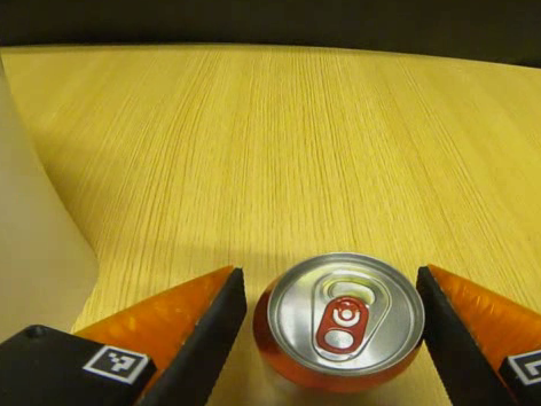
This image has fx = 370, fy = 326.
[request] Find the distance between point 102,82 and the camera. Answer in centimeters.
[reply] 36.6 cm or so.
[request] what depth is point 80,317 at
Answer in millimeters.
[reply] The camera is 206 mm from point 80,317.
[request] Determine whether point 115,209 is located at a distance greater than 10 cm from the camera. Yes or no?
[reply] yes
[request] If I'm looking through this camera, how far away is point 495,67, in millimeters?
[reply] Somewhere near 425 mm.
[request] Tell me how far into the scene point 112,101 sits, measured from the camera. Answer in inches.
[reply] Estimated at 13.7 in.
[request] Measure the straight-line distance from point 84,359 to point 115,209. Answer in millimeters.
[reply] Around 199 mm, point to point.
